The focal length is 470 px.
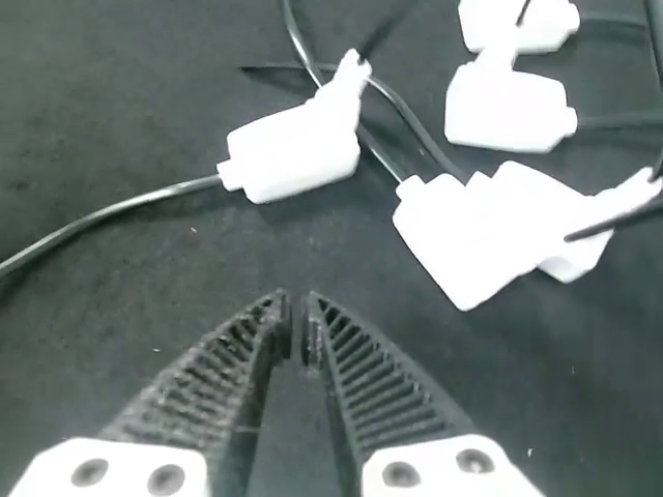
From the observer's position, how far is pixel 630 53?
0.772ft

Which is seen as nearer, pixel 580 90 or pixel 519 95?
pixel 519 95

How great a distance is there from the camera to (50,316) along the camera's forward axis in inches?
7.08

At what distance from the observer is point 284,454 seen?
16.5 centimetres

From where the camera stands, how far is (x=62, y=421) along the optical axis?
0.17m

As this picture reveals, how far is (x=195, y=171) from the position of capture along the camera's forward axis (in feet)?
0.67

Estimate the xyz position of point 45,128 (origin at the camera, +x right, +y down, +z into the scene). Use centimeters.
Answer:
(-12.4, -5.0, 20.9)

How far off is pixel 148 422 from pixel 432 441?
0.05 m

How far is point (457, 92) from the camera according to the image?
0.658 feet

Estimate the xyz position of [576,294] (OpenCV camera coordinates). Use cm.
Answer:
(10.1, 2.1, 19.0)

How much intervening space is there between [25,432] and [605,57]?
0.981 feet

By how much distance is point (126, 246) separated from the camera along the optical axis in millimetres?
191

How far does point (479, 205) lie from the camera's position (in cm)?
18.2

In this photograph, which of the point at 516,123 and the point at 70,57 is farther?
the point at 70,57

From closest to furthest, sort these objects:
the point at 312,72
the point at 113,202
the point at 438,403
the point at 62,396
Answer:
the point at 438,403, the point at 62,396, the point at 113,202, the point at 312,72

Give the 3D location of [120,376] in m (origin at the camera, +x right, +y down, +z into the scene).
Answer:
(-0.075, 0.049, 0.173)

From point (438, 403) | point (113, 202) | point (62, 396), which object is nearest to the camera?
point (438, 403)

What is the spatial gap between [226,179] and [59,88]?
0.315 feet

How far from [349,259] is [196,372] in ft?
0.34

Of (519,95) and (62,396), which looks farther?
(519,95)

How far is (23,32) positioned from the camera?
22.8 cm

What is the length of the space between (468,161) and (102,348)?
0.554 feet

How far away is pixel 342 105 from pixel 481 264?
0.08 metres
